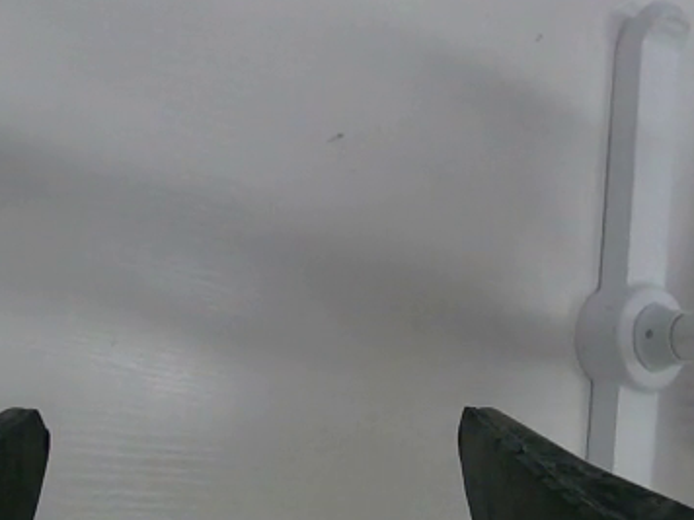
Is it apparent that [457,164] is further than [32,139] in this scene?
Yes

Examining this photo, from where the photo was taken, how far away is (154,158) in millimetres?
307

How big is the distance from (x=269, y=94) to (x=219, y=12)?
0.039m

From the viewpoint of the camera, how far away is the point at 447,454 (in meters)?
0.370

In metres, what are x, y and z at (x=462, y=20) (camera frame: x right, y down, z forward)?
(0.057, -0.119, 0.401)

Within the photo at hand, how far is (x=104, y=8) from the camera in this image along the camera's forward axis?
303 millimetres

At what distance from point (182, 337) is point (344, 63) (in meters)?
0.148

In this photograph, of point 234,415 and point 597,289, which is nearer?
point 234,415

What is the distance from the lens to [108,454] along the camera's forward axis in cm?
28.4

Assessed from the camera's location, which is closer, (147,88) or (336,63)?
(147,88)

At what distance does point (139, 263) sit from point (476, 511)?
19.6cm

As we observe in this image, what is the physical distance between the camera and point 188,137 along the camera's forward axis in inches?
12.44

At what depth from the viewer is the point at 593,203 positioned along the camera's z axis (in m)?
0.434

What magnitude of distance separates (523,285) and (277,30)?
7.04 inches

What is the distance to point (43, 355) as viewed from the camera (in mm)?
275

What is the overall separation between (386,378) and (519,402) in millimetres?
84

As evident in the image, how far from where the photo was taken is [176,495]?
0.296 meters

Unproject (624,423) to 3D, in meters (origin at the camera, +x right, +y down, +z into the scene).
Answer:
(0.147, 0.087, 0.411)

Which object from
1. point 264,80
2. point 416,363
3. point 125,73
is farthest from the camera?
point 416,363

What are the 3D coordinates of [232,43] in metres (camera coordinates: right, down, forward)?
(-0.049, -0.091, 0.331)

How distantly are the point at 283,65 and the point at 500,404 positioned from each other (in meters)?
0.197

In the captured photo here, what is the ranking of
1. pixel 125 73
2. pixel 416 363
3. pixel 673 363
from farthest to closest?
pixel 673 363, pixel 416 363, pixel 125 73

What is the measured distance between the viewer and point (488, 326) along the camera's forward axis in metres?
0.392
